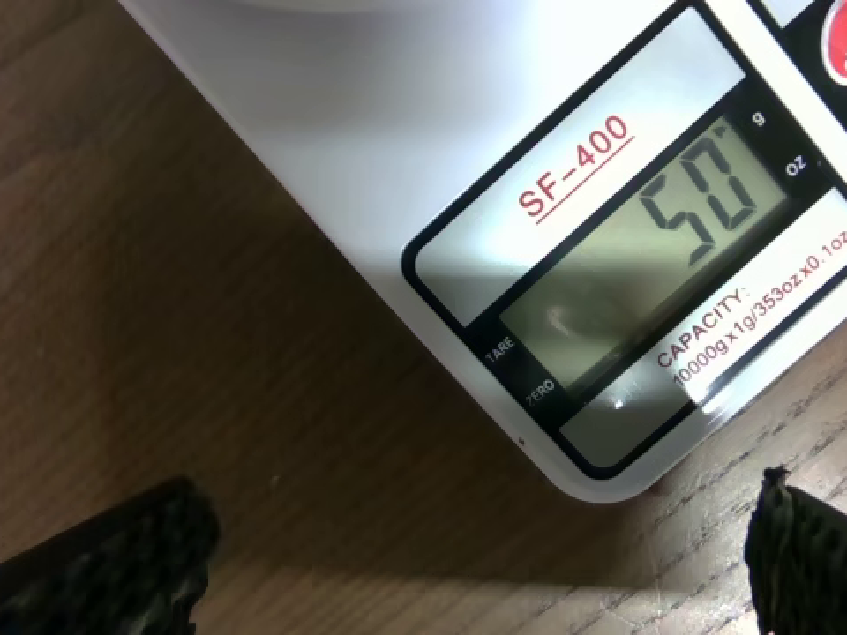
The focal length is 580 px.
The display near (652, 254) closer than 2 centimetres to the fingertips?
no

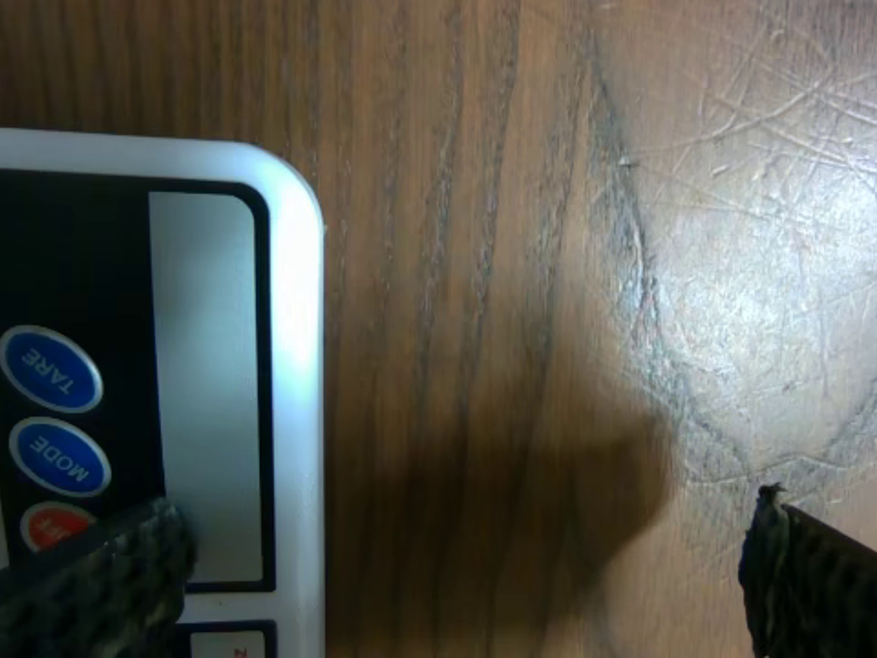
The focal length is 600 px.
The scale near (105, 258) closer than 10 centimetres to the fingertips?
yes

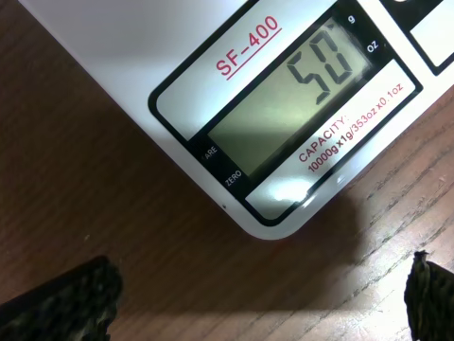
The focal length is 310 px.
The scale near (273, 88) closer than 10 centimetres to the fingertips?
yes

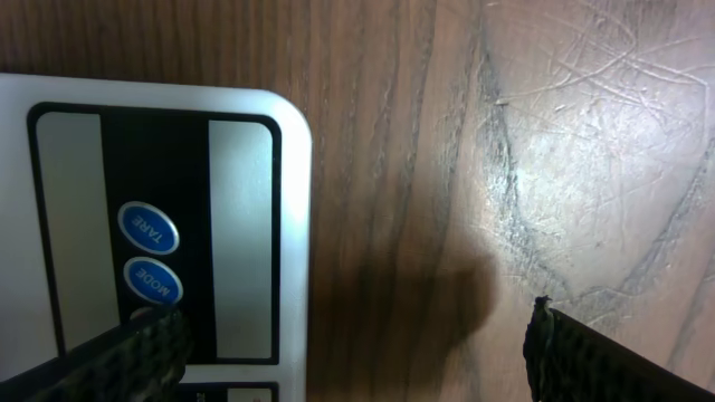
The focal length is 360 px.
The scale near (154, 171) closer than 4 centimetres to the fingertips?
no

